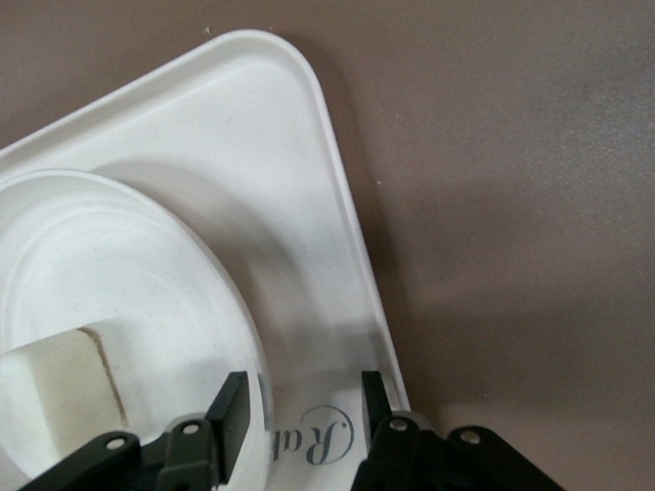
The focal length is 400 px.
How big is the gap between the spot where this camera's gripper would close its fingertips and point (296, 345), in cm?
1.9

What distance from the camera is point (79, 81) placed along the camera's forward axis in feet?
0.635

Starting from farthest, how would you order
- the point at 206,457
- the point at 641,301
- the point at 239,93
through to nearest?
the point at 239,93
the point at 641,301
the point at 206,457

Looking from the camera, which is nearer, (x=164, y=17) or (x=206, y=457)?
(x=206, y=457)

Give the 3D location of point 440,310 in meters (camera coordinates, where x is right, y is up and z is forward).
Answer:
(0.042, -0.024, 0.152)

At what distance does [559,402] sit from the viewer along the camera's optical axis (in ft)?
0.469

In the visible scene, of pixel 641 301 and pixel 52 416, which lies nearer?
pixel 641 301

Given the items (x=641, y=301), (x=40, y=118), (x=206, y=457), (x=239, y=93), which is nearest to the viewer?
(x=206, y=457)

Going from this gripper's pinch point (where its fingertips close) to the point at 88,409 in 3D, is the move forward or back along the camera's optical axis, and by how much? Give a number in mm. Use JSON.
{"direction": "forward", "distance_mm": 22}

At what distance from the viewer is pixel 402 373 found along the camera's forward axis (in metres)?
0.160

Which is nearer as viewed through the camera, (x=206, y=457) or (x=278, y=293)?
(x=206, y=457)

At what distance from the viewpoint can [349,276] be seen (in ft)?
0.520

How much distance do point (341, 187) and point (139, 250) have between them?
101mm

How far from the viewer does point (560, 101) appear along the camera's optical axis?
13.2cm

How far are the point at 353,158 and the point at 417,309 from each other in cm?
6.4

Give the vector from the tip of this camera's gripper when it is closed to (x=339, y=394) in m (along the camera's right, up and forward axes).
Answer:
(0.015, -0.002, 0.003)

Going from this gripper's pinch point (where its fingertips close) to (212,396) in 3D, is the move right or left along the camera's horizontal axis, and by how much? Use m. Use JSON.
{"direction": "left", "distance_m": 0.044}

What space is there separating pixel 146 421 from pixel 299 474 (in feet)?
0.269

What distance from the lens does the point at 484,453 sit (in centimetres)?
10.0

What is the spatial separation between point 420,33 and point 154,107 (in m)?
0.118

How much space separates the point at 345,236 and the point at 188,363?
97mm

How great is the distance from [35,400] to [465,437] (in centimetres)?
17.7

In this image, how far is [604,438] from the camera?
0.140 meters

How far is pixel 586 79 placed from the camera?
0.128 m

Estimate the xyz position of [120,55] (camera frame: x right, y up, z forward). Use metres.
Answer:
(-0.098, 0.090, 0.184)

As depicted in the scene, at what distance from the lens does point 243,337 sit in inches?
6.74

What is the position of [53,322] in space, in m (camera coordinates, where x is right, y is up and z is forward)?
(-0.145, -0.040, 0.206)
